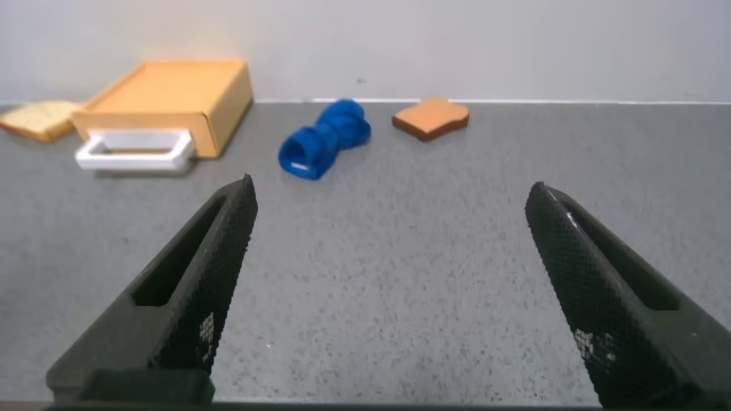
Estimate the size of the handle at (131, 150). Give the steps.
Actual size ≈ 15.6 cm
Endpoints: (77, 150), (193, 150)
Apparent size = 193 − 77 = 116 px
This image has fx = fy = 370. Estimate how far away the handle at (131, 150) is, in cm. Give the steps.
Distance from the camera = focal length × actual size / apparent size = 370 × 15.6 / 116 = 49.8 cm
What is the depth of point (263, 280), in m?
0.39
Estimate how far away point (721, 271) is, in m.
0.39
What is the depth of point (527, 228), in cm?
44.3
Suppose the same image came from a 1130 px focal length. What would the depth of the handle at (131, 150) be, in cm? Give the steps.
Distance from the camera = focal length × actual size / apparent size = 1130 × 15.6 / 116 = 152.0 cm
